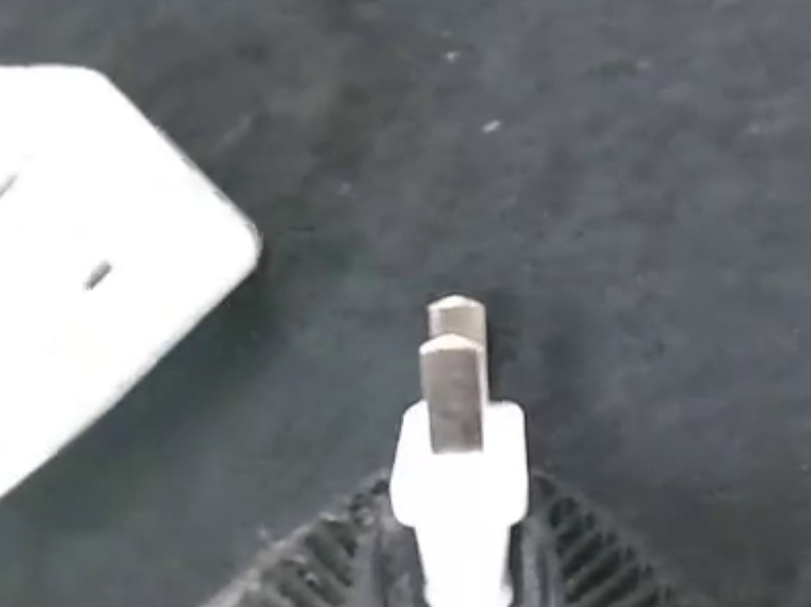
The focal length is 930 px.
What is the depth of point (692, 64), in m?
0.10
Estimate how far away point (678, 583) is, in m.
0.10
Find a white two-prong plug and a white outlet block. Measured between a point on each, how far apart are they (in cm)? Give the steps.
White two-prong plug: pixel (460, 605), depth ~ 11.5 cm
White outlet block: pixel (36, 297), depth ~ 9.4 cm
Gap in the image plane ~ 5.5 cm
Depth gap = 11.5 - 9.4 = 2.1 cm
Straight-line distance = sqrt(gap in the image plane**2 + depth gap**2) = sqrt(5.5**2 + 2.1**2) = 5.9 cm
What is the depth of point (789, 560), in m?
0.12
